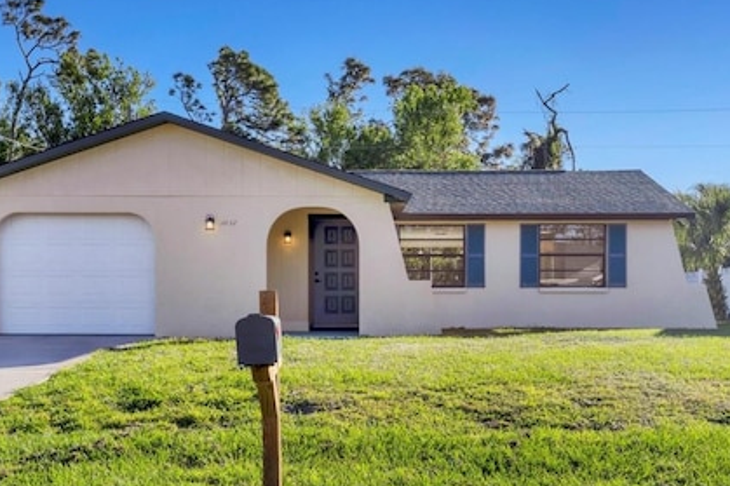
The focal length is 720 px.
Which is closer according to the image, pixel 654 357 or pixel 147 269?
pixel 654 357

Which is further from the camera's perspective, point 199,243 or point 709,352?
point 199,243

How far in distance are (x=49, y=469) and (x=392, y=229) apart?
9.07 meters

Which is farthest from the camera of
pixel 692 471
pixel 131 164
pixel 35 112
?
pixel 35 112

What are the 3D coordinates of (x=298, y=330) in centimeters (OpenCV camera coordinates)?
(-140, 184, 1496)

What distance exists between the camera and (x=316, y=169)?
13263 mm

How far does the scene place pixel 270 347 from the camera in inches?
166

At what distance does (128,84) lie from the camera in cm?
2995

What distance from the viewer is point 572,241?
55.1 feet

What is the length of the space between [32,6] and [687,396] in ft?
111

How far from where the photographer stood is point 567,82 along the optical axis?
32.1 meters

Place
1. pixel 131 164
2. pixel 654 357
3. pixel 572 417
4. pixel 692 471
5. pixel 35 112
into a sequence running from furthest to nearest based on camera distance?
pixel 35 112 > pixel 131 164 > pixel 654 357 > pixel 572 417 > pixel 692 471

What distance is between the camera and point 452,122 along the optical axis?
30.9 m

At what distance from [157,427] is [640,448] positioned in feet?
13.3

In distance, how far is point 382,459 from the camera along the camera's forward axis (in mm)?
5501

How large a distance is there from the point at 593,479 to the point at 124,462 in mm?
3515

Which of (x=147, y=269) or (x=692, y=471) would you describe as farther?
(x=147, y=269)

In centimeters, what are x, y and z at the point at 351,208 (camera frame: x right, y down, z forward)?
(-27, -64, 1346)

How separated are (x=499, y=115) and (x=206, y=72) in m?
16.7

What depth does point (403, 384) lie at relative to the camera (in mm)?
7613

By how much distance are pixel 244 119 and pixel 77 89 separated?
7.87 m

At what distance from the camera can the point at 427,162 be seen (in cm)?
3104

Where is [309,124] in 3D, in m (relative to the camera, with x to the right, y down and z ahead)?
(-2.69, -5.61, 34.43)
